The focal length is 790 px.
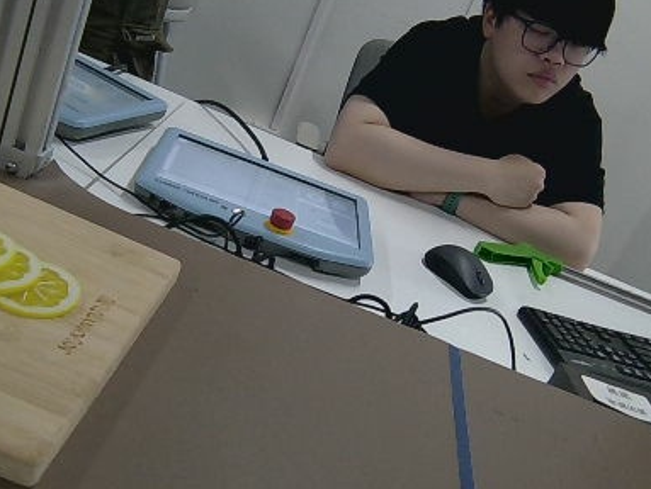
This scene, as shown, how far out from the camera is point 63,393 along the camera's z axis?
40.6cm

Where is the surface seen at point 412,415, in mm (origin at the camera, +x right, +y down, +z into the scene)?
(61, 121, 553)

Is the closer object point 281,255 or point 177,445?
point 177,445

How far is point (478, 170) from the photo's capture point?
50.40 inches

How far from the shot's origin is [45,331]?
0.442 metres

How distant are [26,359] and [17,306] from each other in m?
0.042

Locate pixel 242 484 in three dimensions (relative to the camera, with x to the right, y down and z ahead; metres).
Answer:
(-0.046, 0.132, 0.427)

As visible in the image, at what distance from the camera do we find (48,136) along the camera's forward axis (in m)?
0.611

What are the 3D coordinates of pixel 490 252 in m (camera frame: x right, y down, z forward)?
(0.250, 0.012, 1.196)

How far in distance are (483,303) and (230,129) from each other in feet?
1.624

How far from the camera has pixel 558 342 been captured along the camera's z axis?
0.985 metres

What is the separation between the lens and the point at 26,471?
0.362m

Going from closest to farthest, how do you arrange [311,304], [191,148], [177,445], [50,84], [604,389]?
[177,445] < [50,84] < [311,304] < [604,389] < [191,148]

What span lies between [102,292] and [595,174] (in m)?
1.076

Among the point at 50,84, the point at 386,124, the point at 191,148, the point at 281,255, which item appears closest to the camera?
the point at 50,84

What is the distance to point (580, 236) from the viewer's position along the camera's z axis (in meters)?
1.291

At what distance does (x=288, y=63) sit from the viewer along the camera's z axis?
2488 mm

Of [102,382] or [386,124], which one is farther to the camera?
[386,124]

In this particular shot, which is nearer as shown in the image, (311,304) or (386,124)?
(311,304)

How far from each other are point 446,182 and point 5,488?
1.002m

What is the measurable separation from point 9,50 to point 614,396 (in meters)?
0.639

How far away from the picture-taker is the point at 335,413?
0.519 m

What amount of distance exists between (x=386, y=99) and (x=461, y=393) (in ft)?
2.585
